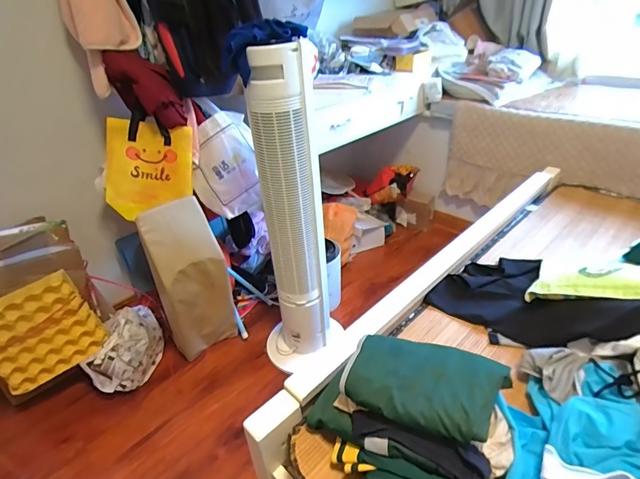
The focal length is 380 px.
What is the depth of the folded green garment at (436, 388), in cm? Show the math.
Edge pixels: (348, 360), (494, 408)
Real size: about 25.7 cm
Size in the image = sqrt((494 - 348)^2 + (408 - 360)^2) = 154 px
Distance from the camera = focal length * real size / size in the image = 380 * 25.7 / 154 = 63.4 cm
